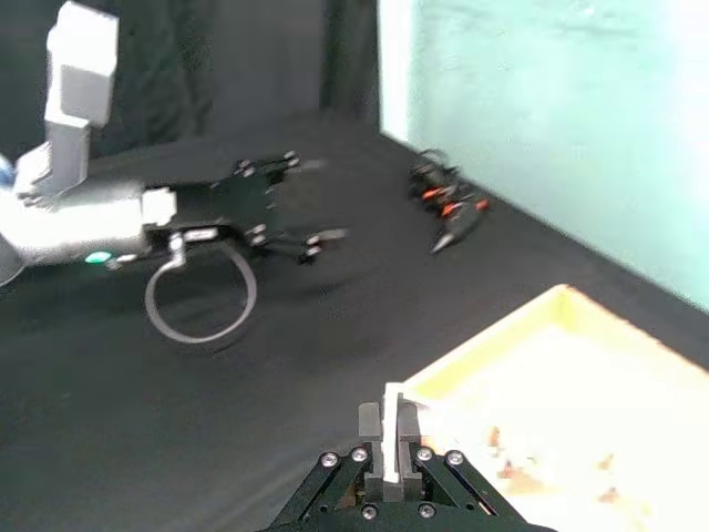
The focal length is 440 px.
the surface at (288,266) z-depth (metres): 0.464
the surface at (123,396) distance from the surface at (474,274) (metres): 0.344
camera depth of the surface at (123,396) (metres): 0.338
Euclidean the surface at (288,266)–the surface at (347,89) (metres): 0.640
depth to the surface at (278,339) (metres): 0.386
